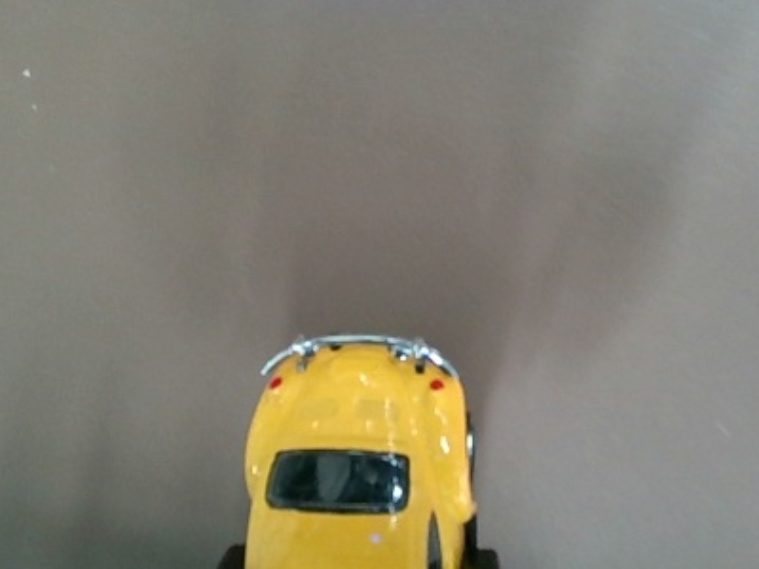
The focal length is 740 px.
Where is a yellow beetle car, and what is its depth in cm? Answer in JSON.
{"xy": [361, 439], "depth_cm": 13.4}
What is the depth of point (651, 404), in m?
0.191
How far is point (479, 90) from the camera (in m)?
0.182
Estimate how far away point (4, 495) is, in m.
0.225
